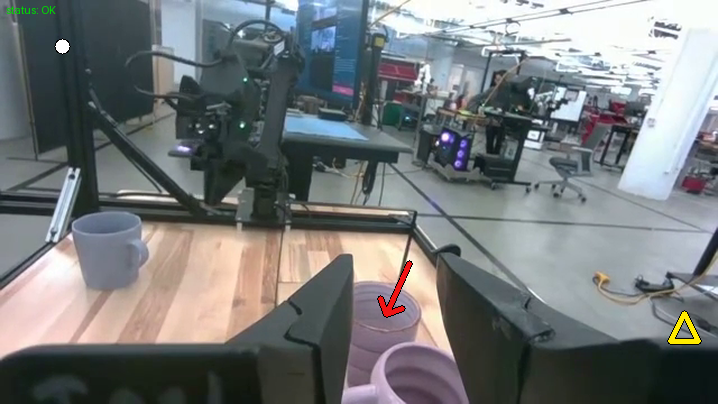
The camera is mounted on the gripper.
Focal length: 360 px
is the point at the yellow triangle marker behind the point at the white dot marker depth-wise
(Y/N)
Y
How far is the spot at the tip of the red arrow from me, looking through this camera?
0.42 m
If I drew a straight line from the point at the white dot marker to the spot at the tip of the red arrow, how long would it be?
0.70 m
